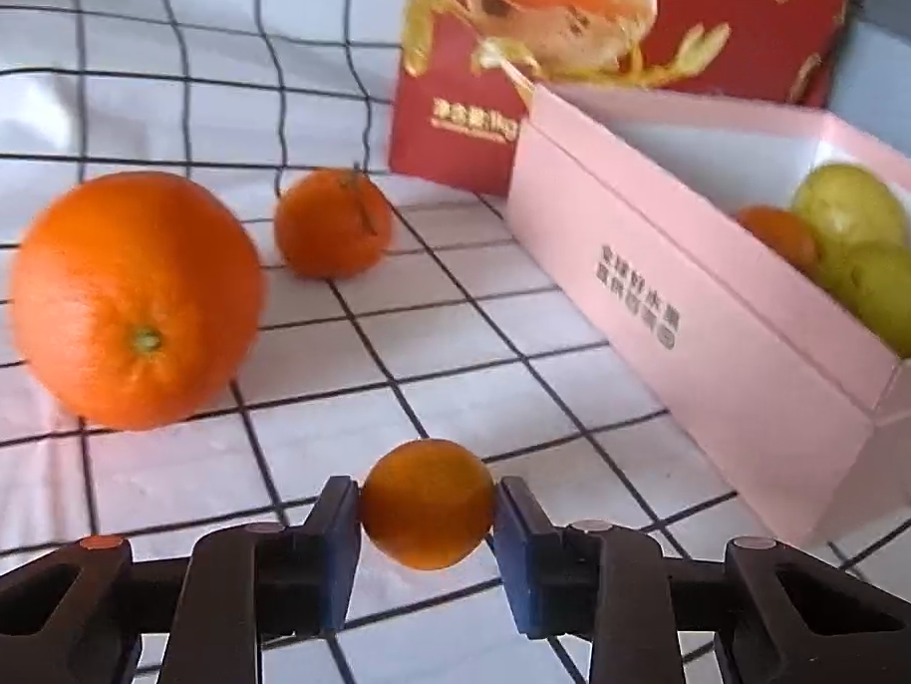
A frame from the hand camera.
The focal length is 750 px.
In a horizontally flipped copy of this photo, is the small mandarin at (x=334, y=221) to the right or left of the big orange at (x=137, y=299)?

left

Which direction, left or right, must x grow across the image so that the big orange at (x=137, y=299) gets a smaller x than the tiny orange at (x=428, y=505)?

right

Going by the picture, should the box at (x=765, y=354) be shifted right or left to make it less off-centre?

left

